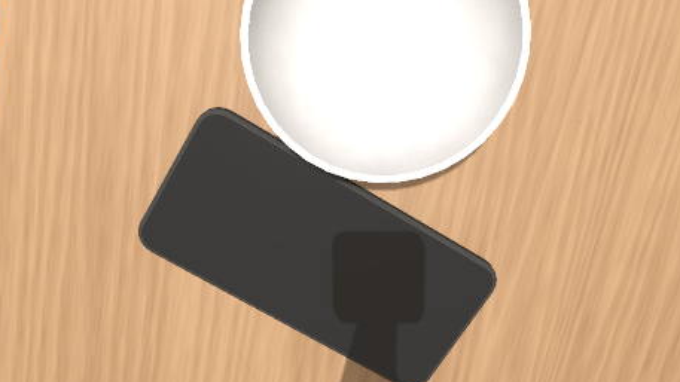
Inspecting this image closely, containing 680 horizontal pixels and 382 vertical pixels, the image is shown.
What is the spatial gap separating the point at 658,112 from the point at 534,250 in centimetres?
8.3

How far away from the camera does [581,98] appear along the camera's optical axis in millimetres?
298

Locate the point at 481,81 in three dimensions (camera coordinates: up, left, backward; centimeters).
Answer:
(4.6, -5.9, -28.3)

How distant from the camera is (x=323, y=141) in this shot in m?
0.29

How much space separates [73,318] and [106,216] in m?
0.06

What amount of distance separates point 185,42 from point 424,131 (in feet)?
0.36

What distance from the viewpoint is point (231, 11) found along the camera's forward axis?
0.948 feet

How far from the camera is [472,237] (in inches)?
12.47

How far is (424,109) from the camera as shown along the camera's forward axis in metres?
0.29

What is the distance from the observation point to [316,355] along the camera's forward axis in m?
0.34

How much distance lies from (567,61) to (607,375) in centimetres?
15.9

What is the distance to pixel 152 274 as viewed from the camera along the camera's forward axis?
32.3 cm

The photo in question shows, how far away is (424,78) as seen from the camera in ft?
0.96

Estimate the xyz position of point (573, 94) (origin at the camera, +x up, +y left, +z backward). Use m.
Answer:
(0.043, -0.103, -0.298)
